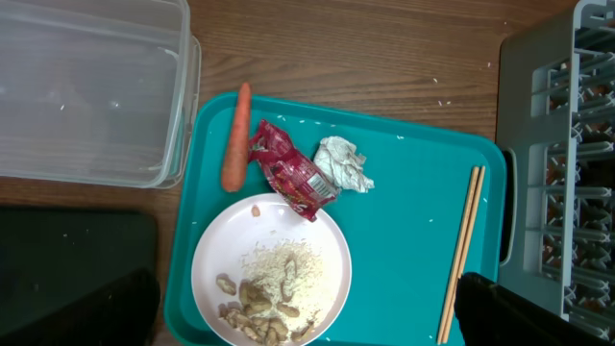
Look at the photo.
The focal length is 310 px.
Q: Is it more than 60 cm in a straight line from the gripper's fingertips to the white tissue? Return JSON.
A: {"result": false}
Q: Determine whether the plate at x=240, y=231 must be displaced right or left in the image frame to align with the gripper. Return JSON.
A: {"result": "right"}
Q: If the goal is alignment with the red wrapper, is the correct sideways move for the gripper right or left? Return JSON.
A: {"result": "left"}
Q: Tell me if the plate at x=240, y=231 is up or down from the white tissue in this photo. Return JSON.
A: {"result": "down"}
